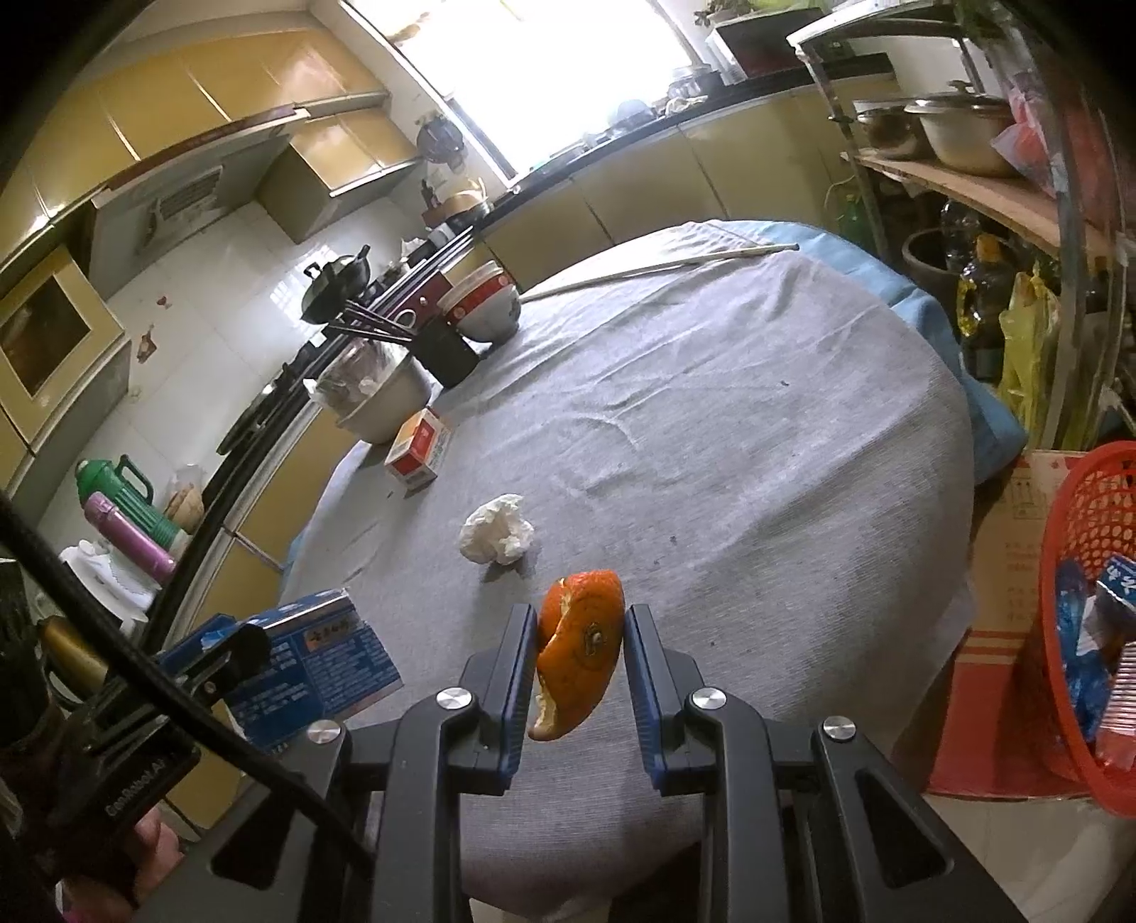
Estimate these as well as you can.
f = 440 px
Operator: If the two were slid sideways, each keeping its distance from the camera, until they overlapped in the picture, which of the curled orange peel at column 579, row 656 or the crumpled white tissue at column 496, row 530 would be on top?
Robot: The curled orange peel
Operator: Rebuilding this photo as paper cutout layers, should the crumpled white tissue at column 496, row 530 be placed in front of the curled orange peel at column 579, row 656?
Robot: No
